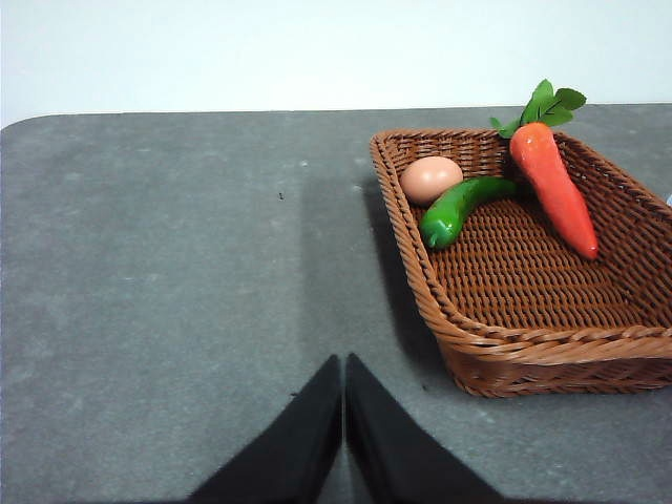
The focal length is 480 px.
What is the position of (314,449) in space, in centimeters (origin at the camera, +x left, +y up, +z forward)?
(0.5, -3.2, 7.9)

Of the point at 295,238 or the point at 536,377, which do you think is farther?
the point at 295,238

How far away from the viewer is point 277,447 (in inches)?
3.10

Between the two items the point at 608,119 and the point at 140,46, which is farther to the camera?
the point at 608,119

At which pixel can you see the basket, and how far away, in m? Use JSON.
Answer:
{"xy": [494, 352], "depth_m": 0.211}

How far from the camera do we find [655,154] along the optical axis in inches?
23.40

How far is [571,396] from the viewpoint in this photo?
27.1 centimetres

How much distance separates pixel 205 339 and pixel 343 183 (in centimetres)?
25.5

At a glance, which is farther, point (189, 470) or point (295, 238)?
point (295, 238)

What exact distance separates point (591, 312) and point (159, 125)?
0.57 metres

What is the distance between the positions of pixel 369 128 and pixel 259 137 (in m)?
0.15

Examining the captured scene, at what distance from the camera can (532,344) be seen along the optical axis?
0.695 ft

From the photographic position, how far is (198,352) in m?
0.29

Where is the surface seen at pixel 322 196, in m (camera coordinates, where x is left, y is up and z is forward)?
(0.021, 0.056, 0.476)

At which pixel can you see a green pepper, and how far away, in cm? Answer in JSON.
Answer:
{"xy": [459, 208], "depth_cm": 37.6}

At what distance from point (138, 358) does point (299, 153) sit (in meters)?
0.34

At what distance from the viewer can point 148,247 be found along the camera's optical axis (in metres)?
0.39

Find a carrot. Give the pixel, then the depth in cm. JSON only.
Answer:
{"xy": [555, 188], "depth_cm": 39.1}

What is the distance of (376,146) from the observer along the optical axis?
0.43 m

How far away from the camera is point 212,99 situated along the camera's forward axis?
0.69 metres
